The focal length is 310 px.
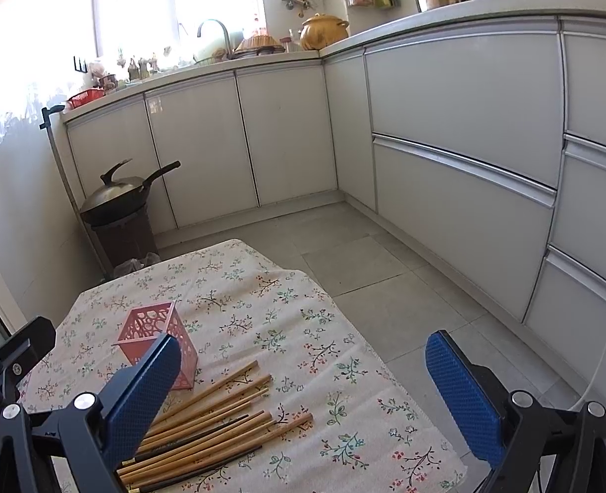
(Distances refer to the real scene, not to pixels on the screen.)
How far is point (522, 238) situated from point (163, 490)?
0.756 metres

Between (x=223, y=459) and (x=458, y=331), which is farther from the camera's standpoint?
(x=458, y=331)

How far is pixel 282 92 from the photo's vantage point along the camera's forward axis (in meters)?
1.250

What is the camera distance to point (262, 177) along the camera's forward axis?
1.405m

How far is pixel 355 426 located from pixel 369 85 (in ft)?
3.355

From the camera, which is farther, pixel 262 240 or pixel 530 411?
pixel 262 240

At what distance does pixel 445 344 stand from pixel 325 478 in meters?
0.249

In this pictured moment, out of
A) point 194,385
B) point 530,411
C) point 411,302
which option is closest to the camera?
point 530,411

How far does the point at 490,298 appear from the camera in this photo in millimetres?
672

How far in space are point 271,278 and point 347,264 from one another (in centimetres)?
55.0

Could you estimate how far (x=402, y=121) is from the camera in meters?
0.845

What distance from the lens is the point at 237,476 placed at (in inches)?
9.91

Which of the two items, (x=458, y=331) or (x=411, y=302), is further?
(x=411, y=302)

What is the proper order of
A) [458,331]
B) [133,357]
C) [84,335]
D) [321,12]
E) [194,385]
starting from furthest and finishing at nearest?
[321,12], [458,331], [84,335], [194,385], [133,357]

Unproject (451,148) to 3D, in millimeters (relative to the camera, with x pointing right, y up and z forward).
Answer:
(376, 250, 685)

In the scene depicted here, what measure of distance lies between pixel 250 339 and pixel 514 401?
16.28 inches

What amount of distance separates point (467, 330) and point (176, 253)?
1218 mm

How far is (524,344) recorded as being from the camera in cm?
61.0

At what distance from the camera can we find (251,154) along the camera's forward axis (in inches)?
52.69

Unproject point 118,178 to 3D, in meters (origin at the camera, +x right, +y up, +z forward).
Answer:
(-0.797, 0.296, 1.127)

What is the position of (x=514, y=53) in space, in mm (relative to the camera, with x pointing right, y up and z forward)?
(403, 371, 389)

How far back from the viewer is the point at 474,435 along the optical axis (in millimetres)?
67

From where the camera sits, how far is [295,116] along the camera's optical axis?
131.7cm
